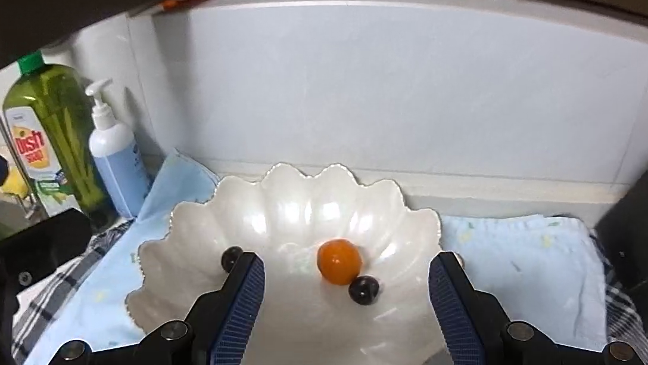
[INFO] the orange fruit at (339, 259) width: 41 mm
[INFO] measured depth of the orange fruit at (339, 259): 329 mm
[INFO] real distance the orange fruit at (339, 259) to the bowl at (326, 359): 93 mm
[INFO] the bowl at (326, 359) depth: 278 mm
